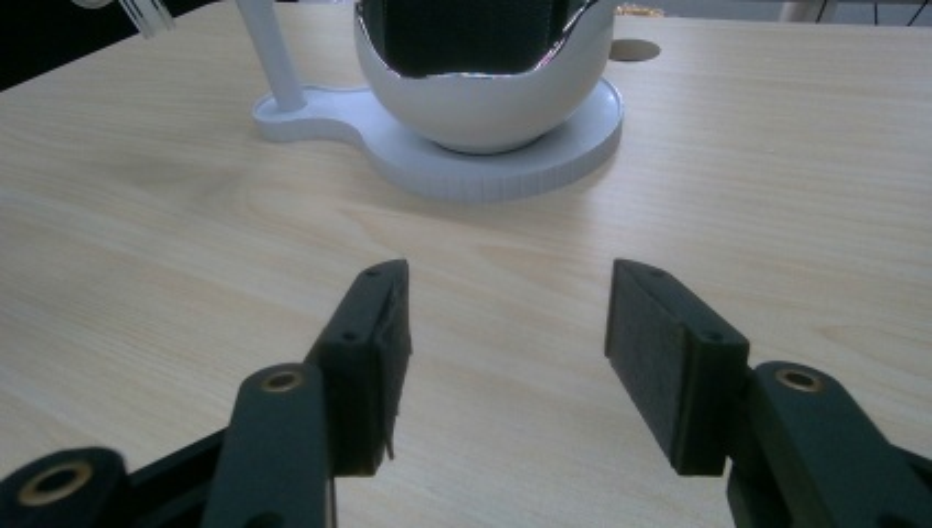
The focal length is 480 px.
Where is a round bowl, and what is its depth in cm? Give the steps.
Pixel: (480, 113)
Edges: (365, 77), (598, 77)
Apparent size = 598 - 365 = 233 px
True size ≈ 11.6 cm
Distance from the camera = focal length * true size / apparent size = 480 * 11.6 / 233 = 23.9 cm
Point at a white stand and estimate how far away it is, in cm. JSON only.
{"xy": [306, 113], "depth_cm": 33.0}
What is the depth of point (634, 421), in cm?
16.2
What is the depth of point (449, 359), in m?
0.189
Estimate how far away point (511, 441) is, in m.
0.162
